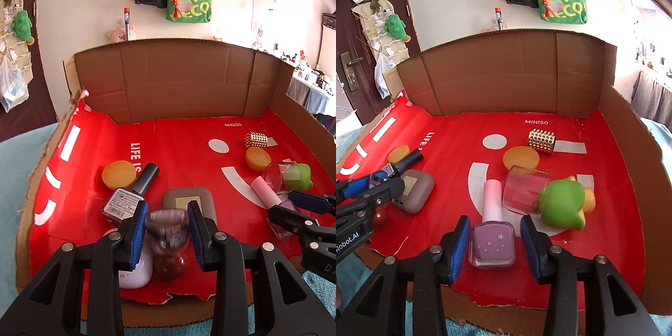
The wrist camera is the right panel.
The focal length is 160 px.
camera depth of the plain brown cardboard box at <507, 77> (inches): 8
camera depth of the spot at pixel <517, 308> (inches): 3
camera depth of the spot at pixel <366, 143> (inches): 7
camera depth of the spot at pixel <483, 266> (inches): 4
